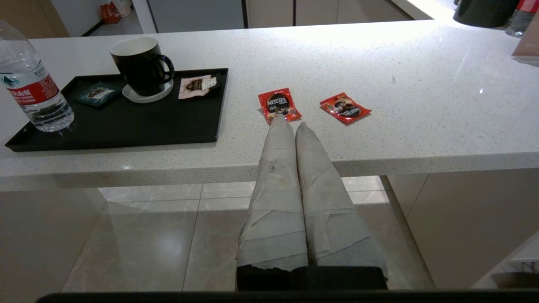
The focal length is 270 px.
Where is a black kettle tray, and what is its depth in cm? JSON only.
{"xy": [124, 123], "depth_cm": 50.7}
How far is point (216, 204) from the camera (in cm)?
140.1
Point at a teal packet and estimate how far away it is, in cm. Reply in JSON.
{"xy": [102, 91], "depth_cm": 57.8}
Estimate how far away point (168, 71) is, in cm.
57.6
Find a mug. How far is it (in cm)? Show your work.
Pixel: (139, 59)
Edges: (126, 39), (161, 91)
Size in pixels = √((161 − 126)² + (91 − 39)²) = 63 px
True size ≈ 12.2 cm
Depth = focal length × true size ÷ size in pixels = 270 × 12.2 ÷ 63 = 52.3 cm
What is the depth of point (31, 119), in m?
0.47
